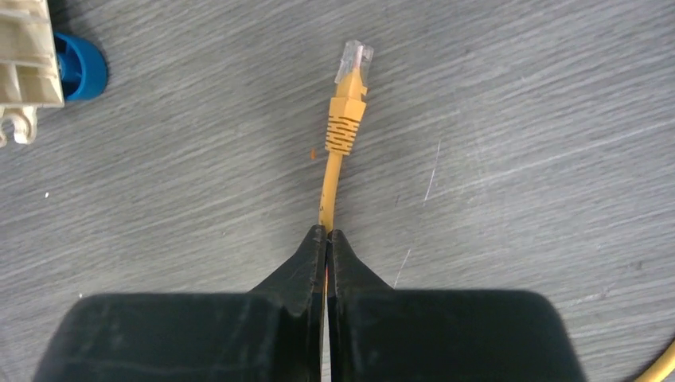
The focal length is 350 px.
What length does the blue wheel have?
25 millimeters
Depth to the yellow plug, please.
133 millimeters
